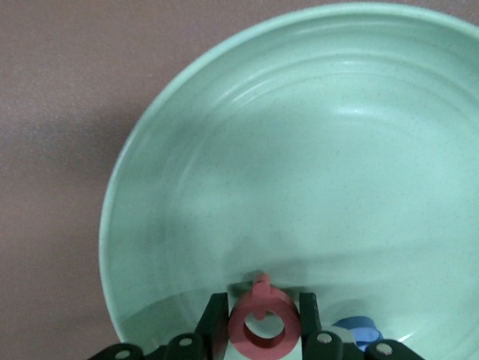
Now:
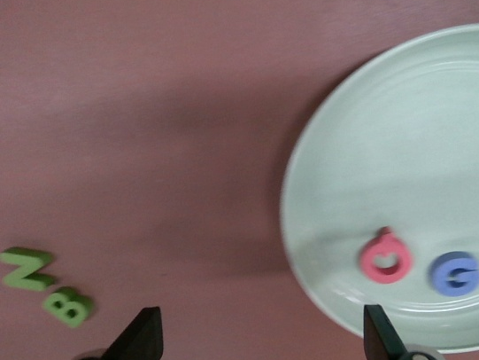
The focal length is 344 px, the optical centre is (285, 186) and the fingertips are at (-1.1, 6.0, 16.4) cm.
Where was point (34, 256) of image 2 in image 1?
out of view
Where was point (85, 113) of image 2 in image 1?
out of view
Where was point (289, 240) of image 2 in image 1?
[112, 305]
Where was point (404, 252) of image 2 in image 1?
[285, 314]
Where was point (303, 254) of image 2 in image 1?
[136, 321]
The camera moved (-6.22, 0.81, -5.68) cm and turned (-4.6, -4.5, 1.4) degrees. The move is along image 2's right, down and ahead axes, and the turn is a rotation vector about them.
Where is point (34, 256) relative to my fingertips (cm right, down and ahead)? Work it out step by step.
In image 1: out of view, so can't triangulate
Estimated depth ≈ 24.6 cm
Right of the camera ≈ -18.2 cm
Down from the camera ≈ 5.1 cm
From the fingertips = (right, down, depth) - fingertips = (-18.2, 5.1, 24.6) - (-1.1, 6.0, 16.4) = (-17.1, -0.9, 8.2) cm
Between the fingers? no
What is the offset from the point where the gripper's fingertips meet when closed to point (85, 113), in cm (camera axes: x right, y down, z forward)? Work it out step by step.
In image 1: out of view, so can't triangulate
Estimated depth ≈ 21.4 cm
Right of the camera ≈ -12.6 cm
Down from the camera ≈ -4.6 cm
From the fingertips = (right, down, depth) - fingertips = (-12.6, -4.6, 21.4) - (-1.1, 6.0, 16.4) = (-11.5, -10.6, 5.0) cm
Between the fingers? no
